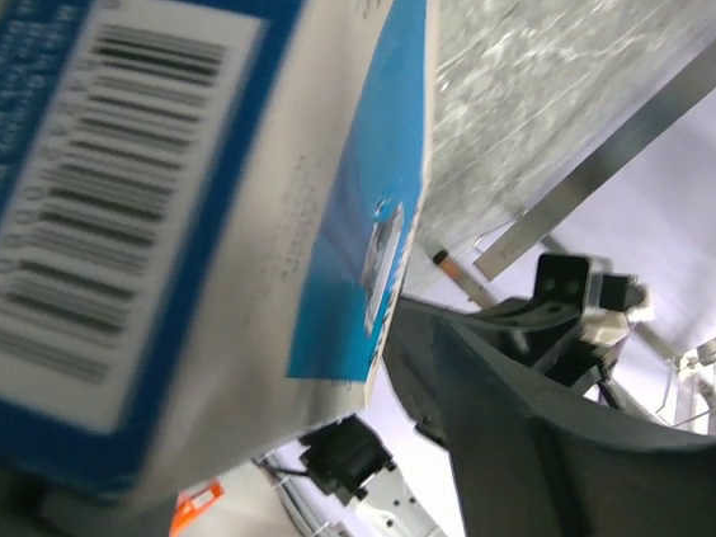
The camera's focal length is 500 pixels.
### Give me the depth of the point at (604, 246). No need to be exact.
About 805 millimeters.

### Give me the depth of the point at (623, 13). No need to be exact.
About 352 millimeters.

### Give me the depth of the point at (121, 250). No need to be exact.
About 57 millimeters.

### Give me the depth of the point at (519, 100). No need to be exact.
About 349 millimeters.

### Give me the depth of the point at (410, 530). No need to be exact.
About 534 millimeters.

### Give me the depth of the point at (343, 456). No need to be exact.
About 562 millimeters.

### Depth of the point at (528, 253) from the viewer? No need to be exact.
The point at (528, 253) sits about 837 millimeters away.

